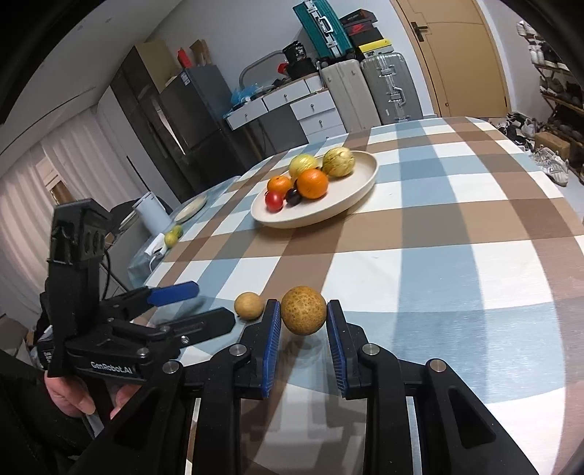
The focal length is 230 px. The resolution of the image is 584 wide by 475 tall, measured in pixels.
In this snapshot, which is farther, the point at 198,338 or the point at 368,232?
the point at 368,232

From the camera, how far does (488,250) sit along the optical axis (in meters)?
0.139

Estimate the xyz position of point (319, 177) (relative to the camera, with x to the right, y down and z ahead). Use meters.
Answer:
(0.023, -0.101, 0.290)

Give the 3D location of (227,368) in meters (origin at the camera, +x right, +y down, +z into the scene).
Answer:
(-0.026, 0.040, 0.067)

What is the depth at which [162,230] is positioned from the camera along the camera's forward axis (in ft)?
3.437

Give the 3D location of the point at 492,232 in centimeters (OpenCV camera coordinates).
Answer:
(17.2, -1.8, 14.8)

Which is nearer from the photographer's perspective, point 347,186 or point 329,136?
point 347,186

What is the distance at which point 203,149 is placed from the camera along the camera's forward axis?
81.38 inches

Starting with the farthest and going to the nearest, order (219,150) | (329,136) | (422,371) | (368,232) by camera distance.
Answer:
(219,150)
(329,136)
(368,232)
(422,371)

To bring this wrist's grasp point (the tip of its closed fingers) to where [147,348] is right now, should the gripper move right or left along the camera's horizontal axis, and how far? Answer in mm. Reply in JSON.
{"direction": "left", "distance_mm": 87}

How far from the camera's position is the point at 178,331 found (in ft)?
0.377

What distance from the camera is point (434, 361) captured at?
64mm

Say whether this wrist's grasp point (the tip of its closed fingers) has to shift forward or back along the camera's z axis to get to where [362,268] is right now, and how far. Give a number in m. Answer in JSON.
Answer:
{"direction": "forward", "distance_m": 0.061}

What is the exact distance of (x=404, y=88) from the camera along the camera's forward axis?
47.70 inches

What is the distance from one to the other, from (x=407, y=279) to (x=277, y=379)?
12.4 centimetres

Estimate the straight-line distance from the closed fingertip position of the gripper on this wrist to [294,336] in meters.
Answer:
0.049

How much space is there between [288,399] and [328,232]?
177mm

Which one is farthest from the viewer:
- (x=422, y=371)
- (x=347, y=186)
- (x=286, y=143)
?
(x=286, y=143)

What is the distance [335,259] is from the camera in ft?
0.699

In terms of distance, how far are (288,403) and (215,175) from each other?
257.3 centimetres

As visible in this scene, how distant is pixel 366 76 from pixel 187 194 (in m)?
2.582

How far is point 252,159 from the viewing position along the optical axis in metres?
2.201

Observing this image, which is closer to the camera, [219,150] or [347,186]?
[347,186]

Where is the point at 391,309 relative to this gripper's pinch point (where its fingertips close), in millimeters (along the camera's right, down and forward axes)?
(63, 5, 20)

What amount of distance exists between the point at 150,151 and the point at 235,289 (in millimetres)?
3149

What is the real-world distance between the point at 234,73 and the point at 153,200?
186.1 cm

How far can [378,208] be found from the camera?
24.4 centimetres
